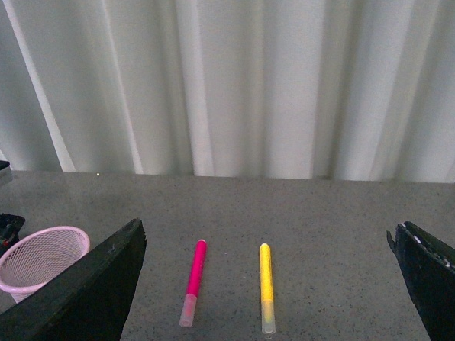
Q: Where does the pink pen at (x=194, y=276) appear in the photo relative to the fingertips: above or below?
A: below
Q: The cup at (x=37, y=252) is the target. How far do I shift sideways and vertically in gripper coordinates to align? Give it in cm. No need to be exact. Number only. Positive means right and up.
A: (-25, -20)
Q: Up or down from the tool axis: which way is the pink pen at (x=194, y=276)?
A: down
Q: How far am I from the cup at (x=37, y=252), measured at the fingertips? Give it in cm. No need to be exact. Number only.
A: 36
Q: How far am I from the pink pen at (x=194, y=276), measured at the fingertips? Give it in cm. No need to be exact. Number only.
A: 35
